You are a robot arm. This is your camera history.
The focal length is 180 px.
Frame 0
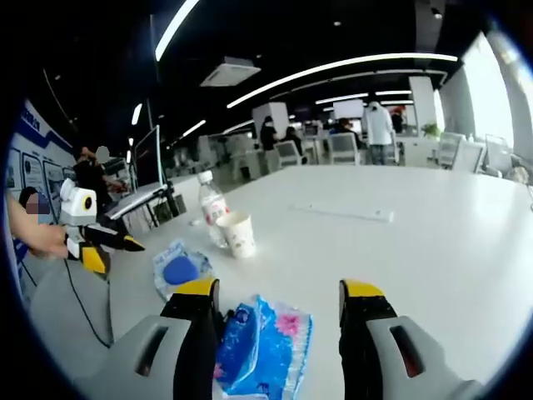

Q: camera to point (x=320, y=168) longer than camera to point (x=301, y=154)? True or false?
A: False.
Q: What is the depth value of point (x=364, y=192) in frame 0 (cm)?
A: 52.9
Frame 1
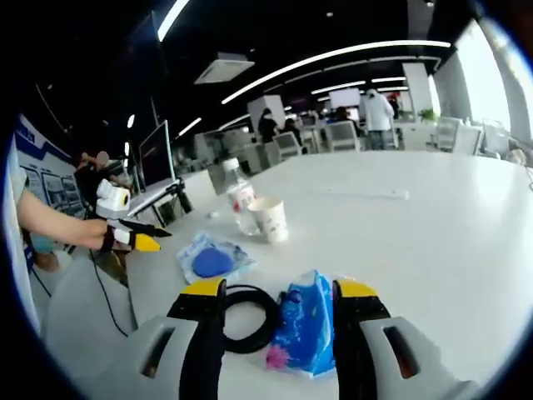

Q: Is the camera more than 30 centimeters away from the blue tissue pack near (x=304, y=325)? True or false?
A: False.
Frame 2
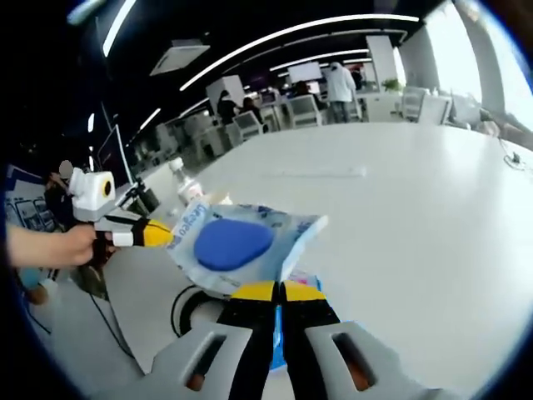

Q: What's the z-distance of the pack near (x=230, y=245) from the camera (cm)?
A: 18.6
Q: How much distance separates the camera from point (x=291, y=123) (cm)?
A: 274.7
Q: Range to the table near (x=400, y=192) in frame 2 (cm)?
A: 30.1
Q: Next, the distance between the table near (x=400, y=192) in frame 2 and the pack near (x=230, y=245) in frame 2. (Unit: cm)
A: 33.9
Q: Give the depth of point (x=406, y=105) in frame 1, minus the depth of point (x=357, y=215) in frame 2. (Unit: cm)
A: 326.6
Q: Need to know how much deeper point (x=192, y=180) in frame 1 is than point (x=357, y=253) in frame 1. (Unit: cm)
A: 166.8
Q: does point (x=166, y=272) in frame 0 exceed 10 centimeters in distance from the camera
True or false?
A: True.
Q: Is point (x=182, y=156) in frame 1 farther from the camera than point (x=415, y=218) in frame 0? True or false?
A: True.
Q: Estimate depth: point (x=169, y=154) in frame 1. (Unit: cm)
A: 54.0
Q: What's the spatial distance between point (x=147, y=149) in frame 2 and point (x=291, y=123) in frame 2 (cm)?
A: 397.9
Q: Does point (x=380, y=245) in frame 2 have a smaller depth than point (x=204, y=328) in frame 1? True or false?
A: False.
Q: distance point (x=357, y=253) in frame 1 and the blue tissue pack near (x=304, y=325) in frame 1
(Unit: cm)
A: 15.3
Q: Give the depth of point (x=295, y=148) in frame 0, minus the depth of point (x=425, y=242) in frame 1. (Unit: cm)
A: 276.6
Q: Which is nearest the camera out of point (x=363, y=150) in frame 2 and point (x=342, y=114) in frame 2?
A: point (x=363, y=150) in frame 2
